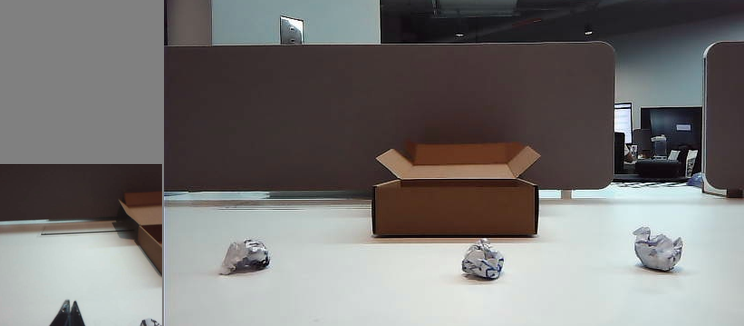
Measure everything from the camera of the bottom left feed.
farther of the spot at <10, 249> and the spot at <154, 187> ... The spot at <154, 187>.
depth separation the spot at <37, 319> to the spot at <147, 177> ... 35.7 cm.
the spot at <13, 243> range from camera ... 57.5 cm.
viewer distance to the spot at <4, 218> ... 74.1 cm.
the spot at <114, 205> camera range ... 69.7 cm.
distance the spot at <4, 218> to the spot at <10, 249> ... 27.7 cm.
